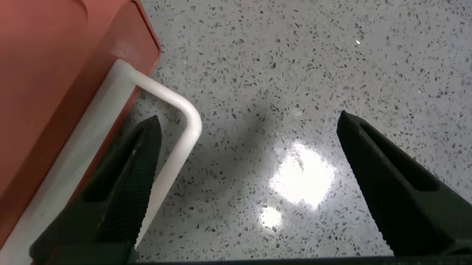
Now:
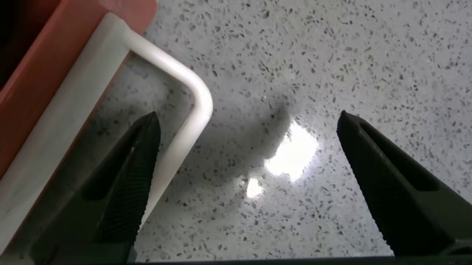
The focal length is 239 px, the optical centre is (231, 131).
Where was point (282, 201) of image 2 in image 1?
[299, 224]
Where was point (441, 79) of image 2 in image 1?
[434, 107]
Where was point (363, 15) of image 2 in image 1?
[355, 59]
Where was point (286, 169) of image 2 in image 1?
[301, 195]
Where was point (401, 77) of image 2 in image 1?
[396, 108]
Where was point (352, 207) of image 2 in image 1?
[366, 228]
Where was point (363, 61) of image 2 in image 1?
[360, 96]
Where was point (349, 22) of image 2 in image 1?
[344, 66]
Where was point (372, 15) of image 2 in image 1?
[363, 59]
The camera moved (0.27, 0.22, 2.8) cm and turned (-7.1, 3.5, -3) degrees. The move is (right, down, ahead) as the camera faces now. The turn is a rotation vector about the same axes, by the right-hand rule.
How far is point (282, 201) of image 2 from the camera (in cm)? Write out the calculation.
In image 1: (299, 224)
Lens distortion: small
With the camera's turn undone = (299, 224) rotated by (7.1, -3.5, 3) degrees = (277, 193)
Disparity in y = 193 - 201 = -8 px, too small to triangulate
Estimated depth ~ 16.5 cm
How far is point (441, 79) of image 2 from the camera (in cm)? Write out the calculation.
In image 1: (434, 107)
Lens distortion: small
With the camera's turn undone = (434, 107) rotated by (7.1, -3.5, 3) degrees = (415, 89)
Disparity in x = 415 - 441 = -26 px
Pixels from centre = 415 - 231 = 184 px
Depth = (focal length * move right - pixels from centre * move ahead) / disparity = (239 * 0.27 - 184 * 2.8) / (-26) = (64.53 - 515.2) / (-26) = -450.67 / (-26) = 17.3 cm
